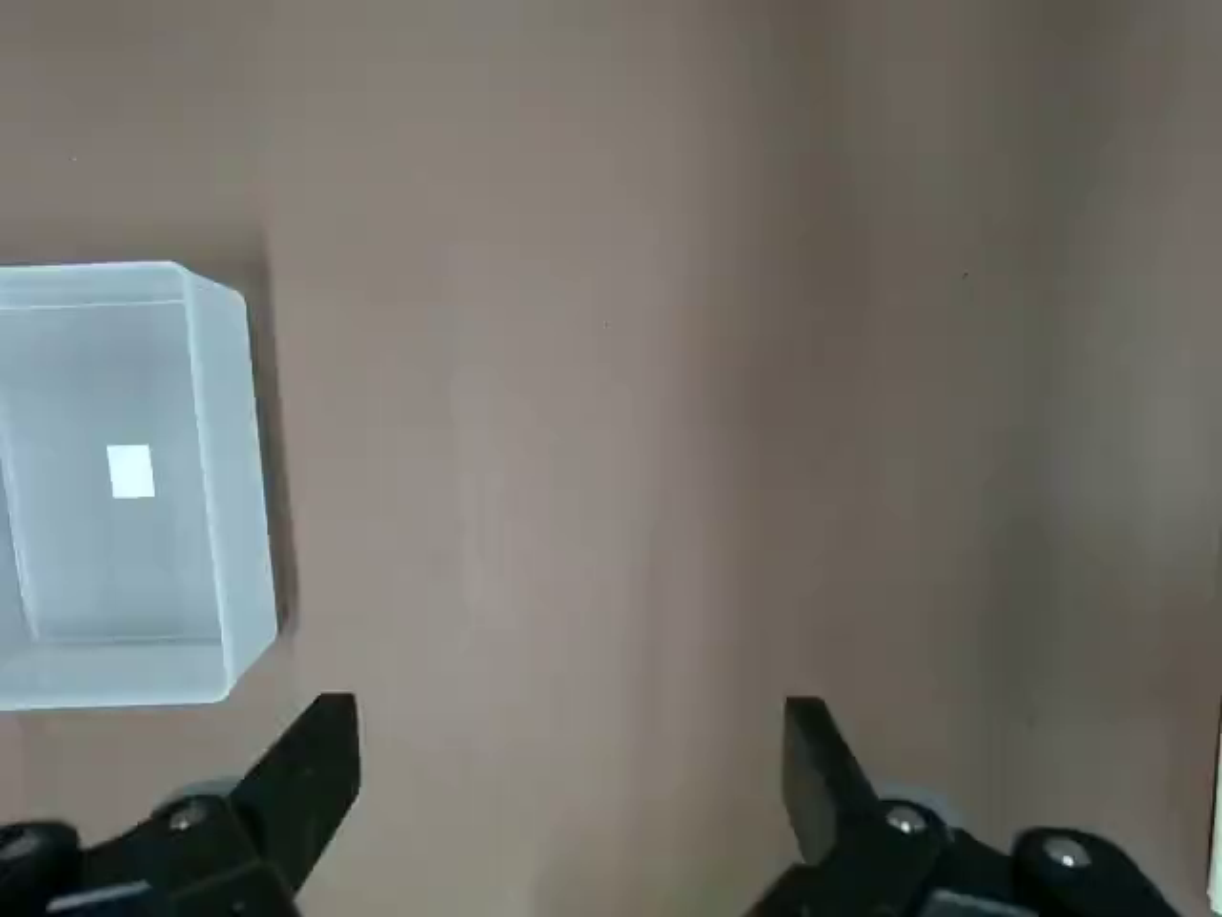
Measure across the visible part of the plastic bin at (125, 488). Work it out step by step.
Real size: about 32.7 cm
Opposite edges: (138, 262), (138, 703)
Apparent size = 703 - 262 = 441 px
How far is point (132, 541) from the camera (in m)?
0.636
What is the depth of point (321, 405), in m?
0.621
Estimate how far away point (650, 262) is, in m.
0.606
